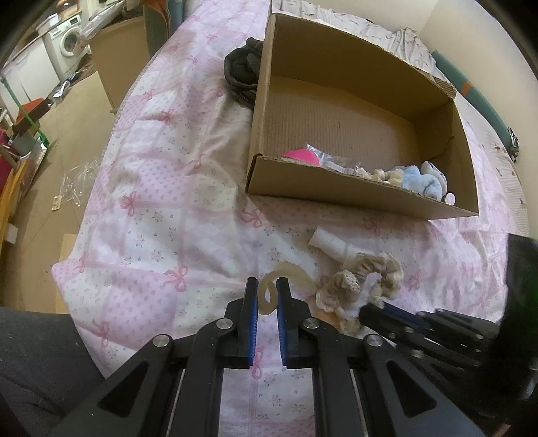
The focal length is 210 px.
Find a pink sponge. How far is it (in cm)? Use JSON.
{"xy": [305, 155], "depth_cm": 19.3}
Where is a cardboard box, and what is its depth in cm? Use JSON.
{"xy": [333, 91], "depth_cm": 23.9}
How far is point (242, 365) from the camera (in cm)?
6.7
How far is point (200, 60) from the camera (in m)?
0.247
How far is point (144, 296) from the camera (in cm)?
14.2
